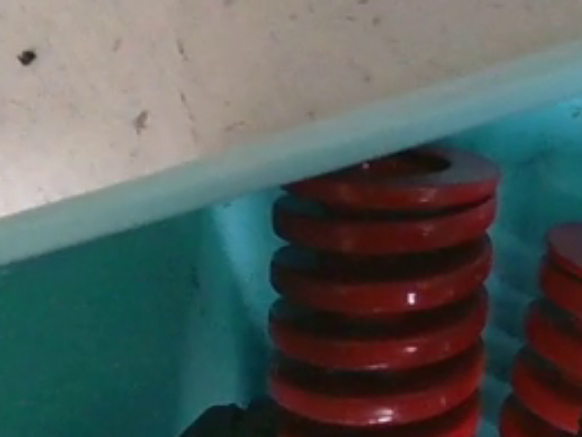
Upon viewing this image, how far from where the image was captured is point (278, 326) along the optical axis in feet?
0.371

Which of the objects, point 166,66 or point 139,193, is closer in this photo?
point 139,193

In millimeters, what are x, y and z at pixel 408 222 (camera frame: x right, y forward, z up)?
(14, 102, 0)

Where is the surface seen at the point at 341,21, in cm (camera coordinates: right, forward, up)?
(0.7, 12.8, 2.9)

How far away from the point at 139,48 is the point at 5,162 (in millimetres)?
30

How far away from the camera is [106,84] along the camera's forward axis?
0.139 meters

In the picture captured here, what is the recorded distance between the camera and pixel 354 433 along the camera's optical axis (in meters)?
0.111

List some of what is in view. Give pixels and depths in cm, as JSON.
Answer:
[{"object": "tall spring", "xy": [381, 343], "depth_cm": 10.5}]

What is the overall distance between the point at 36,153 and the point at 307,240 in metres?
0.058

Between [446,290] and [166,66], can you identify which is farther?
[166,66]

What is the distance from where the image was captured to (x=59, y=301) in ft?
0.314

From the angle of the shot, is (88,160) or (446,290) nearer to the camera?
(446,290)

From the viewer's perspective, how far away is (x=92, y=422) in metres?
0.098

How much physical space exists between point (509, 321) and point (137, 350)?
0.056m

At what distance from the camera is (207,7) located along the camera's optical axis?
132mm

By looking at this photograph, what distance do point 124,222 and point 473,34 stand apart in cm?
7.5

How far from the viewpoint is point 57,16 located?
0.137 meters

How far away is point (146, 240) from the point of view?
4.49 inches
